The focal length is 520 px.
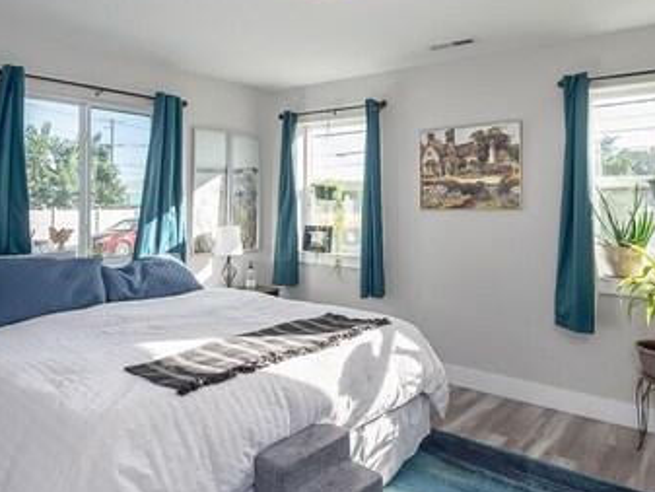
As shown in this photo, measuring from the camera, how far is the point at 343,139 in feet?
15.7

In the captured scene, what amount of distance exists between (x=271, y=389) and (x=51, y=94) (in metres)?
2.74

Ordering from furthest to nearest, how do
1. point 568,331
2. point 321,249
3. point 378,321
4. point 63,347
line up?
point 321,249
point 568,331
point 378,321
point 63,347

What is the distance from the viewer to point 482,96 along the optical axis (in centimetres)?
392

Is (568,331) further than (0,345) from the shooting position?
Yes

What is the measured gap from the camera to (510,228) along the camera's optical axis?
3877 mm

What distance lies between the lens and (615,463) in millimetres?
2980

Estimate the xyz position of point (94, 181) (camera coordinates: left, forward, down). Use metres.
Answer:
(1.73, 3.78, -0.49)

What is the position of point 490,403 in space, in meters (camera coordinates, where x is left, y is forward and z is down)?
(-1.17, 3.85, 1.11)

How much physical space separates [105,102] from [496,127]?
9.71 ft

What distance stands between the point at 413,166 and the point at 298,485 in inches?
116

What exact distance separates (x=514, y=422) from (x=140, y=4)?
3.48 m

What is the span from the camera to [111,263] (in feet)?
12.9

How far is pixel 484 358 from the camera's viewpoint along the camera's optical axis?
407cm

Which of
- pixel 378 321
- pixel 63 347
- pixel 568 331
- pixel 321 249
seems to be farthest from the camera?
pixel 321 249

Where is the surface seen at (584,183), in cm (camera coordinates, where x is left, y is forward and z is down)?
(-169, 340, -42)

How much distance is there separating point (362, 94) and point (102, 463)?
146 inches

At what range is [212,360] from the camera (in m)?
2.26

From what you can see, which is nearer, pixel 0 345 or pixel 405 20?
pixel 0 345

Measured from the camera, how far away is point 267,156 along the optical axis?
5164 millimetres

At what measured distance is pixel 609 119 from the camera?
138 inches

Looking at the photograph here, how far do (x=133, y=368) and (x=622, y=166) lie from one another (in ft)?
10.7

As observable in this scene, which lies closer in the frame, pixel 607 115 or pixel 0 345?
pixel 0 345
